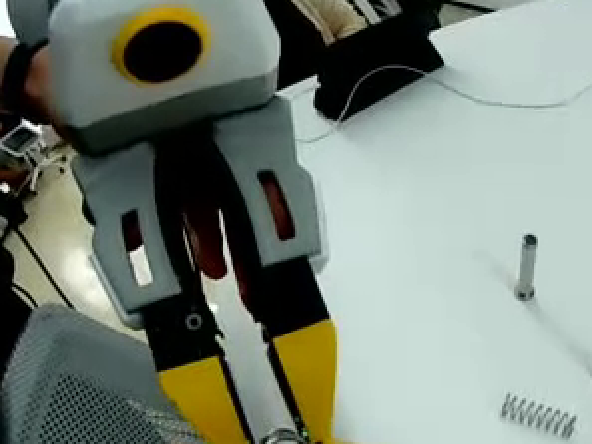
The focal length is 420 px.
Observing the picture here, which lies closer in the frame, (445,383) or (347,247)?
(445,383)

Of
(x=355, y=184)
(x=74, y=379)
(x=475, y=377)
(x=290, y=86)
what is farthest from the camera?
(x=290, y=86)

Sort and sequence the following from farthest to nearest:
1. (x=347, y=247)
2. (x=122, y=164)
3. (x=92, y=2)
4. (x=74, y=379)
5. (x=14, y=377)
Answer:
(x=347, y=247) > (x=74, y=379) > (x=14, y=377) > (x=122, y=164) > (x=92, y=2)

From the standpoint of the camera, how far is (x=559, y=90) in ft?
1.56

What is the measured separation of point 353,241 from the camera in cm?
39.6

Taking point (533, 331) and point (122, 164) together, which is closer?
point (122, 164)

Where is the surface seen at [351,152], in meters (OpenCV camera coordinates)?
(0.070, -0.087, 0.516)

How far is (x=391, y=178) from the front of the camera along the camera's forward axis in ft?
1.48

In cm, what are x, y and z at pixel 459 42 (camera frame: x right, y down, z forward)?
(30.2, -33.5, 68.5)

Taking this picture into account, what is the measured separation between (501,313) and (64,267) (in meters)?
2.43

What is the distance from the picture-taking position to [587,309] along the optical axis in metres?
0.25

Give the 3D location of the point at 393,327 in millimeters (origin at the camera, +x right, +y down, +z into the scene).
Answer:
(75, 81, 309)

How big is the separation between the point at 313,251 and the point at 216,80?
63 millimetres

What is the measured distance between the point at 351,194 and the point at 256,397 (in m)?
0.24

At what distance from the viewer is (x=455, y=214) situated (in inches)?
14.82

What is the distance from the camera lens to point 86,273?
80.32 inches

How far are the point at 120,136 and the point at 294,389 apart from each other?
0.329ft

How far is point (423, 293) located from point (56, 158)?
4275 mm

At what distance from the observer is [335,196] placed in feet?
1.51

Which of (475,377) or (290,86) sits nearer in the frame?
(475,377)

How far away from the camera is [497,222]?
1.151 ft

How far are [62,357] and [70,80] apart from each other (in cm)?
19.5

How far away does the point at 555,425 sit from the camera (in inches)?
8.07
